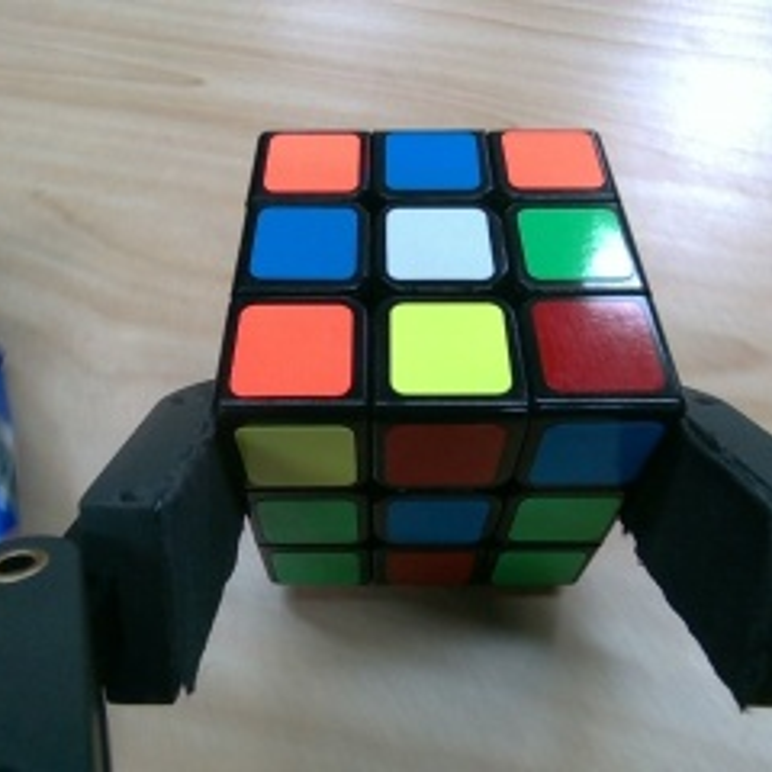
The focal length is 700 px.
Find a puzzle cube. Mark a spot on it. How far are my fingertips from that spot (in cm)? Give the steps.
Where the fingertips would meet: at (433, 426), depth ≈ 11.2 cm
Puzzle cube: at (448, 406), depth ≈ 7.6 cm
Forward = object depth − fingertip depth = 7.6 − 11.2 = -3.6 cm
Right of the fingertips ≈ -0.1 cm
Down from the fingertips ≈ -0.4 cm
Total distance = √(forward² + right² + down²) = √((-3.6)² + (-0.1)² + (-0.4)²) = 3.6 cm
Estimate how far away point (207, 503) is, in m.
0.08
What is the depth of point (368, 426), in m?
0.08
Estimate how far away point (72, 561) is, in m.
0.06
